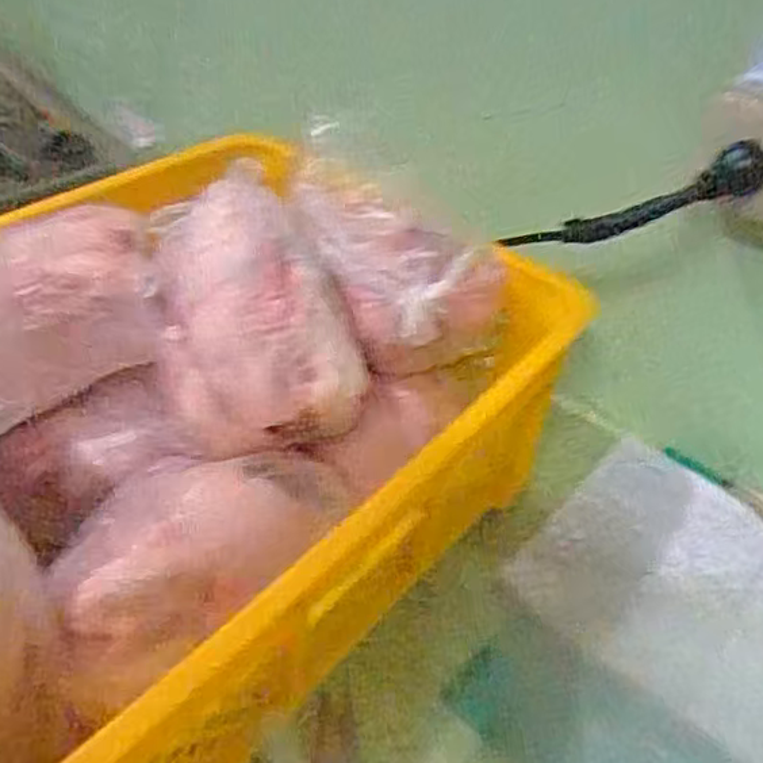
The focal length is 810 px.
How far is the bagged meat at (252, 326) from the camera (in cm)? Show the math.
Opposite edges: (250, 161), (248, 453)
Real span ≈ 18.3 cm
Span in the image = √((250 - 248)² + (453 - 161)²) = 292 px
Depth = focal length × real span / span in the image = 810 × 18.3 / 292 = 50.8 cm
